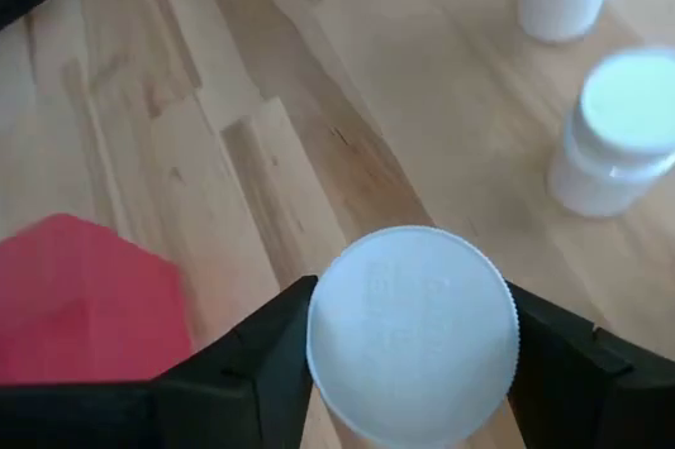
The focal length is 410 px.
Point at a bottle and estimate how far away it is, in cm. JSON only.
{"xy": [556, 14], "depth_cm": 19.9}
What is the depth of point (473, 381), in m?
0.08
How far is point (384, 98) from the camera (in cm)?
23.5
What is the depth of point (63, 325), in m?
0.25
